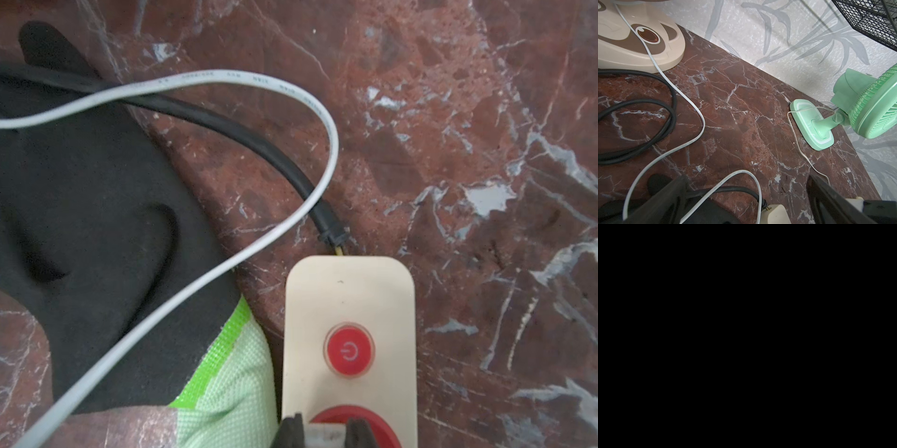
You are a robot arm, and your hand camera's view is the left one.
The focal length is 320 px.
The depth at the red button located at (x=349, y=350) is 11 cm.
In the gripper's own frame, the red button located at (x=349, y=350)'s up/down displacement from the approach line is 1 cm up.
